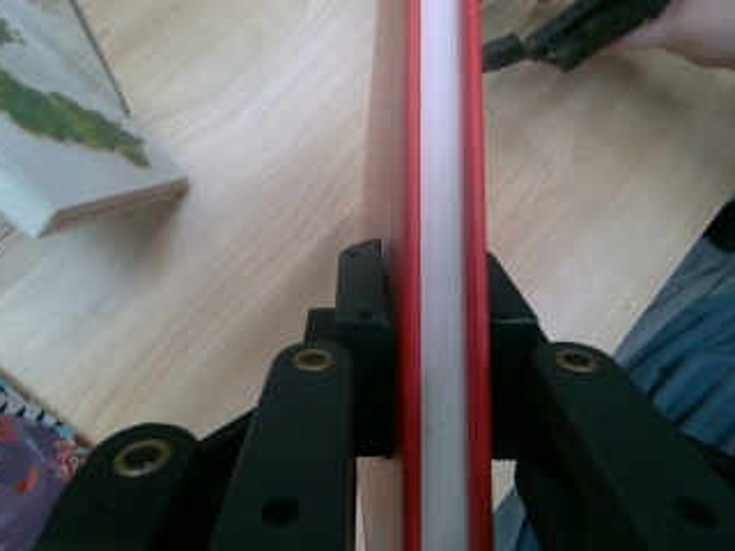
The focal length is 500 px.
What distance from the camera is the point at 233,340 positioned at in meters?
0.32

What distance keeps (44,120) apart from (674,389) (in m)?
0.45

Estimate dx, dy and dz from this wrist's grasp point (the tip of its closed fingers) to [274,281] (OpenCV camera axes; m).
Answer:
(-0.070, 0.002, 0.214)

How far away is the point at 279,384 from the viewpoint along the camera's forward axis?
0.231 feet

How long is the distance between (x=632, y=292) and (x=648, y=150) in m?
0.12

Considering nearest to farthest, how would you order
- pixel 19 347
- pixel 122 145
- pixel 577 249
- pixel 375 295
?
1. pixel 375 295
2. pixel 122 145
3. pixel 19 347
4. pixel 577 249

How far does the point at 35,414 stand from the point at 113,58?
0.719 feet

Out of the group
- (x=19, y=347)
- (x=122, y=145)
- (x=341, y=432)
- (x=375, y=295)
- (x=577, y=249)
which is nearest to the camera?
(x=341, y=432)

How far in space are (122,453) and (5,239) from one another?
0.29 meters

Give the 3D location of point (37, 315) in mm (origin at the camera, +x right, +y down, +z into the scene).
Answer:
(-193, 24, 288)

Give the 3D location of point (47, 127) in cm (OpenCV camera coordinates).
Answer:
(-14.2, -6.6, 21.9)

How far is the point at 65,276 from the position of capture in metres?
0.29

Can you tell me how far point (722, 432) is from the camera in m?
0.37

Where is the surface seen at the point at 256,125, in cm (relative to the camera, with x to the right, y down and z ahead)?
(-7.4, -10.0, 33.0)

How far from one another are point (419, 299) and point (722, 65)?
1.241ft

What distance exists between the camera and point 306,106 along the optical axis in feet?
1.11

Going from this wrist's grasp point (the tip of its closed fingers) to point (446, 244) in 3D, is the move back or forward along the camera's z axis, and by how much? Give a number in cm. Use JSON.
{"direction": "back", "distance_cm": 3.4}

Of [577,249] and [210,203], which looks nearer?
[210,203]

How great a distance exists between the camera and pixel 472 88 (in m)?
0.08

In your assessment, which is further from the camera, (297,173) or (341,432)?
(297,173)

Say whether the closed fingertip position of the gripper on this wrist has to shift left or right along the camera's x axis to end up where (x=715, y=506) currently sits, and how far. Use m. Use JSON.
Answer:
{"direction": "right", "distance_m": 0.026}

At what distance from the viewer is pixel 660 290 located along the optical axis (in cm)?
43.9

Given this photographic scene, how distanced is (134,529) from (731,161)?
1.737 ft

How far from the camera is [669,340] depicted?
16.78 inches

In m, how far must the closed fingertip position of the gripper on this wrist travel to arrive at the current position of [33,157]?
0.17

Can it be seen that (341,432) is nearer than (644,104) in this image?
Yes

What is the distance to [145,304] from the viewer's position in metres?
0.30
